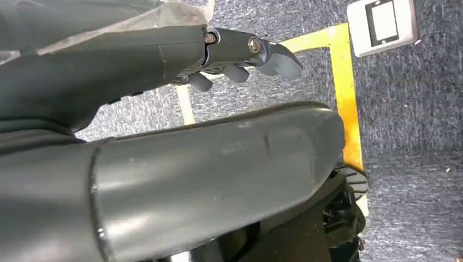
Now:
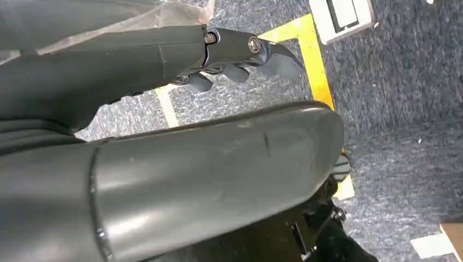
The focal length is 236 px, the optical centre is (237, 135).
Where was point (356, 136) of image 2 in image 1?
[378, 156]
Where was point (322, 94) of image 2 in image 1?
[348, 108]
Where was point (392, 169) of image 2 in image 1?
[413, 195]
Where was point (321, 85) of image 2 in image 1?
[348, 99]
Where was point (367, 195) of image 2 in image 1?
[381, 217]
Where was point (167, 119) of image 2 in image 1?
[183, 114]
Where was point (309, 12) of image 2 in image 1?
[345, 21]
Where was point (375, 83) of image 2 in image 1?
[407, 104]
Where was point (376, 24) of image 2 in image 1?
[417, 42]
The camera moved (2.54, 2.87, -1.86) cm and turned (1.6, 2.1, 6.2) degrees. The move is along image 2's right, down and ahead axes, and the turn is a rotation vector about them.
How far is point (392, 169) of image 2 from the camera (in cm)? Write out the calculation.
Match in image 1: (413, 195)
Lens distortion: small
Without the rotation = (413, 195) rotated by (-1.6, -2.1, -6.2) degrees = (407, 182)
Parallax in x = 407 - 392 = 15 px
Pixels from centre = 407 - 237 = 170 px
Depth = (focal length * move right - pixels from centre * move ahead) / parallax = (236 * 2.54 - 170 * (-1.86)) / 15 = (599.44 - (-316.2)) / 15 = 915.64 / 15 = 61.0 cm
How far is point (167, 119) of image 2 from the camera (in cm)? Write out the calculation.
Match in image 1: (183, 114)
Lens distortion: small
Without the rotation = (183, 114) rotated by (-1.6, -2.1, -6.2) degrees = (172, 127)
Parallax in y = 127 - 119 = 8 px, too small to triangulate
Depth ~ 82.1 cm
